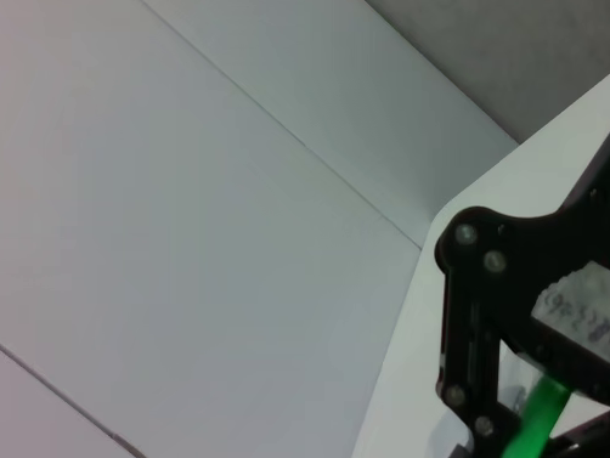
### Is pixel x=34, y=216 in front of pixel x=385, y=112, as seen from the camera?
Yes.

### need distance pixel x=549, y=5 to pixel x=385, y=112
Reply in plain English.
Just about 276 mm.

### Which is at a greater distance from the camera, pixel x=558, y=46 or pixel x=170, y=429? Reply in plain English.
Pixel x=558, y=46 is deeper.

### Compute the norm of the vector from pixel x=170, y=429 to pixel x=236, y=407. Reply in plain English.
They're about 56 mm apart.

### pixel x=236, y=407 vs pixel x=549, y=5, which is further away
Reply in plain English.
Pixel x=549, y=5 is the more distant one.

